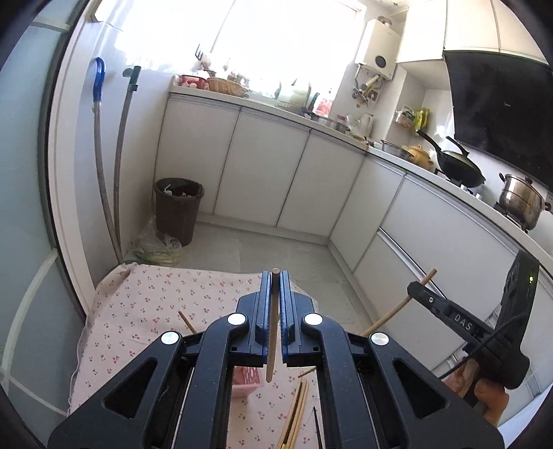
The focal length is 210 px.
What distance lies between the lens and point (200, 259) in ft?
3.293

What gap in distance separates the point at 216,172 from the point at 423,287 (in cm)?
111.5

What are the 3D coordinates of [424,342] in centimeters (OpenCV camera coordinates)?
(58.8, 46.6, 59.7)

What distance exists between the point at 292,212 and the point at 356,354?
4.206 ft

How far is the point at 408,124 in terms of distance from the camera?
126.8 centimetres

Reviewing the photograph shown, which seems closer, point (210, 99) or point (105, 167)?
point (105, 167)

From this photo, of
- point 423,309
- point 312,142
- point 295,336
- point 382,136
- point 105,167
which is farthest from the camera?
point 382,136

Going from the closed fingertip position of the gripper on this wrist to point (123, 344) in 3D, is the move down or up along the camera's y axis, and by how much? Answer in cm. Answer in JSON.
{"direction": "down", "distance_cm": 21.0}

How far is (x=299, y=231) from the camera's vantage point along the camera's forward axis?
142.6cm

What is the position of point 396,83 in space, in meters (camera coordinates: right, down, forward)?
(0.985, -1.172, 1.256)

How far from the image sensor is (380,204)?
3.424 ft

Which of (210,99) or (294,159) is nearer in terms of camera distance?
(210,99)

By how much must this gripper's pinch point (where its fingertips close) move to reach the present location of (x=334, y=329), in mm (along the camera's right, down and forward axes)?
(22, 5, -59)

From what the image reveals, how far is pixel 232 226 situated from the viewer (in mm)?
1316

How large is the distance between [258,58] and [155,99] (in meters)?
1.052

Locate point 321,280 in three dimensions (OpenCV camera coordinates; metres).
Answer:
(0.258, 0.315, 1.168)

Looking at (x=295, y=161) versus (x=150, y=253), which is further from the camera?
(x=295, y=161)

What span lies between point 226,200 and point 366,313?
3.346 ft

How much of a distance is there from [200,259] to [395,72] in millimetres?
2040

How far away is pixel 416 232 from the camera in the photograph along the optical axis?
788mm

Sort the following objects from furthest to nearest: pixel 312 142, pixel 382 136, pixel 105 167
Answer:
pixel 382 136 > pixel 312 142 > pixel 105 167

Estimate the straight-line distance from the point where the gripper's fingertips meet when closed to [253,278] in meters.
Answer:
0.515

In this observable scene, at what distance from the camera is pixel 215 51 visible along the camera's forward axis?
1230 mm

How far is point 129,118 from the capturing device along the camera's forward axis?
0.558 m

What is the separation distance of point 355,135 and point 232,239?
1.125 metres

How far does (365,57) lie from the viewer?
1192 mm

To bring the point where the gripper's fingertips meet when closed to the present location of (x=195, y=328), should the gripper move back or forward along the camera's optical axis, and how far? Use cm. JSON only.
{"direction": "forward", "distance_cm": 27.9}
